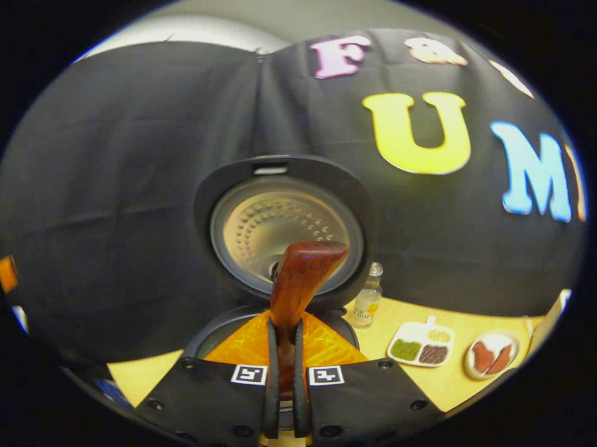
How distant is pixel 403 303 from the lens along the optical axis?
1.722 ft

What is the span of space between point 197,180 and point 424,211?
0.897 m

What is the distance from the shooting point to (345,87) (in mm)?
594

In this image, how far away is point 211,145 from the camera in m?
0.826

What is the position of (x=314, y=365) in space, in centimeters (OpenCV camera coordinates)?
(0.9, 7.2, 6.6)

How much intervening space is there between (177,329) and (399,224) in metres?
1.063

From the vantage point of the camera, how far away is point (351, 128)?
0.605 metres

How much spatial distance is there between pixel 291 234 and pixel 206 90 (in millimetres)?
1112

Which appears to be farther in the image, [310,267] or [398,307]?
[398,307]

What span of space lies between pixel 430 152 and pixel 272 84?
2.904ft

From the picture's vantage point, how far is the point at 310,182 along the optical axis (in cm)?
18.5

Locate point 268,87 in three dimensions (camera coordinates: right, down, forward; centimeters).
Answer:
(-14.7, -85.4, 83.3)

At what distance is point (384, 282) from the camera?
607 mm

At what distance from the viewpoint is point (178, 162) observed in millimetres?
717

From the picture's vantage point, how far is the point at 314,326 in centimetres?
10.5

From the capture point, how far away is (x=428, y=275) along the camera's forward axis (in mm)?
509

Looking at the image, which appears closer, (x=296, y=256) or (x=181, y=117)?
(x=296, y=256)

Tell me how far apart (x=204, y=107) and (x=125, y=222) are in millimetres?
747

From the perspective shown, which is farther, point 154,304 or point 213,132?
point 213,132

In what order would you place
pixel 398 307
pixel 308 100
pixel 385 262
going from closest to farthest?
pixel 398 307 → pixel 385 262 → pixel 308 100

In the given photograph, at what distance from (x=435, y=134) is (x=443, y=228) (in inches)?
12.80

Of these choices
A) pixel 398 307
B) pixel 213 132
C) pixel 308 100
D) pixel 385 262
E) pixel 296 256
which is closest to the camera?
pixel 296 256

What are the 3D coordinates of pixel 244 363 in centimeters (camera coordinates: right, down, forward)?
(-2.3, 7.2, 6.5)
